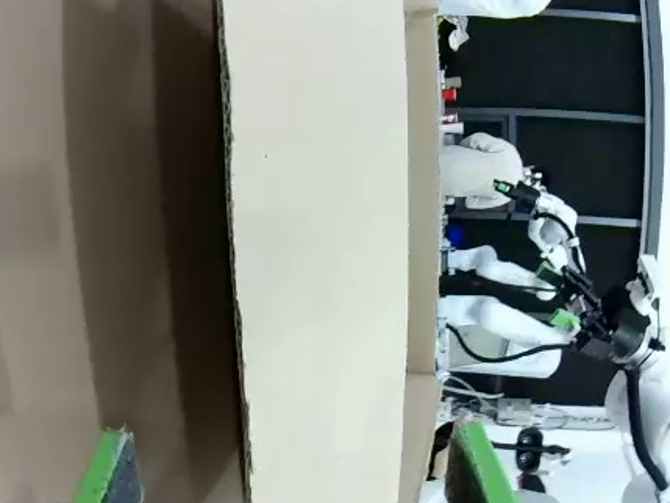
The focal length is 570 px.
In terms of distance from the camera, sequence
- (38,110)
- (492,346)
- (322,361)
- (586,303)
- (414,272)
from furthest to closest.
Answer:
(492,346) → (586,303) → (414,272) → (322,361) → (38,110)

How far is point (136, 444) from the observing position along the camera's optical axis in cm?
22.0

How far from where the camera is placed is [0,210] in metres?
0.15

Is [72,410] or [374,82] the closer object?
[72,410]

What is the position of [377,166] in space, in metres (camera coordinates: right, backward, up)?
(0.018, -0.239, 0.036)

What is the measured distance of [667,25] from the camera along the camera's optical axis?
3.81m

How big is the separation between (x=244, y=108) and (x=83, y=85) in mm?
68

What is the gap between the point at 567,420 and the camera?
4.99 meters

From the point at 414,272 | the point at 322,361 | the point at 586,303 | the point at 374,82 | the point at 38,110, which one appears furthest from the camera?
the point at 586,303

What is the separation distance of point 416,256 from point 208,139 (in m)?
0.30

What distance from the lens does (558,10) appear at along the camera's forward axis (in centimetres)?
421.9

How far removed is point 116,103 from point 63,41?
0.04m

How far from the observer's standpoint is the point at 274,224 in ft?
0.59

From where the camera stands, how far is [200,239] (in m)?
0.27

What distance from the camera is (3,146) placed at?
0.15 meters

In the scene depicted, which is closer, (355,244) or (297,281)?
(297,281)

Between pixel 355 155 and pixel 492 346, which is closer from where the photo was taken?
pixel 355 155

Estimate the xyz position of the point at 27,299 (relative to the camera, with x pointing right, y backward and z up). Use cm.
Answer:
(-9.7, -16.1, -1.4)

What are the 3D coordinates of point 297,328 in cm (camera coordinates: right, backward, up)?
(-1.3, -19.4, -2.7)

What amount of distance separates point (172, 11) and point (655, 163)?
4.90 metres

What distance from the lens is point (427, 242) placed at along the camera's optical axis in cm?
53.1

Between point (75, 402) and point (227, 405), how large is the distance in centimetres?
13.3

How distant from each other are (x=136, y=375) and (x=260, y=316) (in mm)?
81
